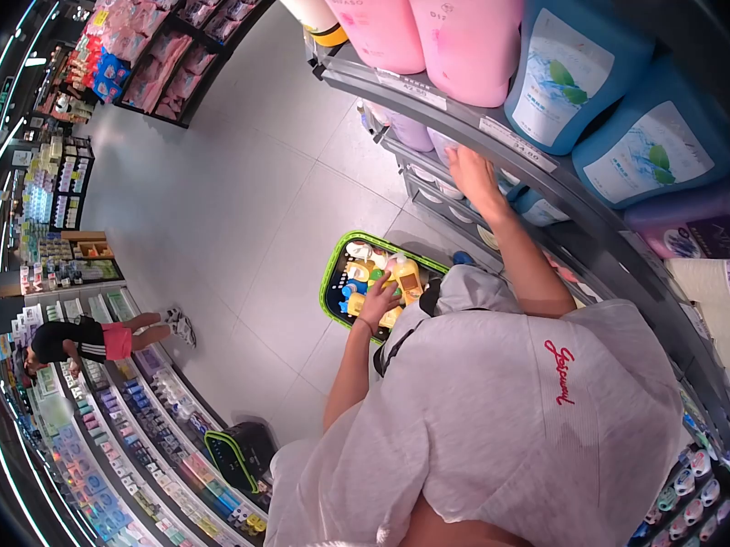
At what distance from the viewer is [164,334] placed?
1.722m

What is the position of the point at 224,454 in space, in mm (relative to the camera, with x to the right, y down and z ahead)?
(-1038, 1335, 1564)

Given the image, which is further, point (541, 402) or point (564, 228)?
point (564, 228)

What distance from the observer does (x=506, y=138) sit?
10.19 inches

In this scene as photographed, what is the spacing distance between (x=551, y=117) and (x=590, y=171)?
0.086 meters

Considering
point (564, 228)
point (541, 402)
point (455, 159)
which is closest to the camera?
point (541, 402)

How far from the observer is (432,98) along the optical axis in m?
0.281

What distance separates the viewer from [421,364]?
1.063 ft

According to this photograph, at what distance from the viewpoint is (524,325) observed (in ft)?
0.790

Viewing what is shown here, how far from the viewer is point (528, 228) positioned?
538mm

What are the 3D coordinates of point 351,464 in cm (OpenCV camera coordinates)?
(-1.4, 18.4, 22.4)

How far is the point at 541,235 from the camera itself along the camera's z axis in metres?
0.535

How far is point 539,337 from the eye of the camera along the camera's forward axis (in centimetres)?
21.8

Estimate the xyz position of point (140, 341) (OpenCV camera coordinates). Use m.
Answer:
(-1.891, 0.574, 1.747)

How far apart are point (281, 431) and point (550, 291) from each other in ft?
6.785

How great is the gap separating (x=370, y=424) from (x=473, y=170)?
1.178ft

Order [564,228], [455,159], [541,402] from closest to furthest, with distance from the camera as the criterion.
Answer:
[541,402] → [455,159] → [564,228]

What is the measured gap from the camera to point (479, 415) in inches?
7.46

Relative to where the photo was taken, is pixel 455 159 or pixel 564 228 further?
pixel 564 228

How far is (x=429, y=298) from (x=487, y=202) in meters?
0.189

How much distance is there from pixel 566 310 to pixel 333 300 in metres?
0.928

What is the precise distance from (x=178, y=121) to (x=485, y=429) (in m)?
2.835
